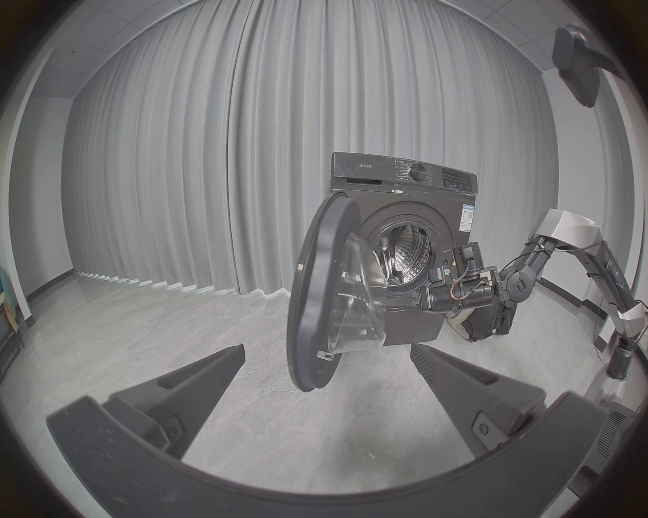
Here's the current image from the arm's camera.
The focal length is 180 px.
Prompt: Which of the two, the spot at pixel (173, 312) or the spot at pixel (200, 254), is further from the camera?
Response: The spot at pixel (200, 254).

Prompt: Check: the spot at pixel (482, 210) nearer than 800 millimeters to camera?
Response: No.

Prompt: What is the depth value of the spot at pixel (215, 215) (mm)?
Response: 1075 millimeters.

Prompt: Give me the range from the camera to the spot at pixel (283, 236). (in mm)
Response: 1153 millimeters.

Prompt: Along the viewing direction, how far away is the spot at pixel (387, 119) (mm)?
Response: 870 millimeters.

Prompt: How far back from the lens is the spot at pixel (449, 224) (mm)?
Response: 590 millimeters.

